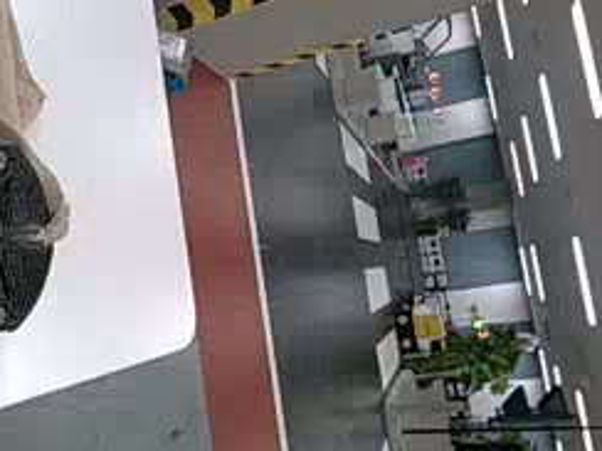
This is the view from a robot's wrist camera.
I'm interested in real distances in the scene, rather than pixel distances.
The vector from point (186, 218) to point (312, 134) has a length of 10.0 ft.
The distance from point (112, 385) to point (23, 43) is 4.8 ft.
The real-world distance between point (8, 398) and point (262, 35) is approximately 8.4 ft.
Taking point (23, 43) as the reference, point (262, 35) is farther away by 7.4 ft.
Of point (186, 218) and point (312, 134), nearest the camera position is point (186, 218).
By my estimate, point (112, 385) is 5.4 ft from the camera.
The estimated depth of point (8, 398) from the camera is 1.0 ft.
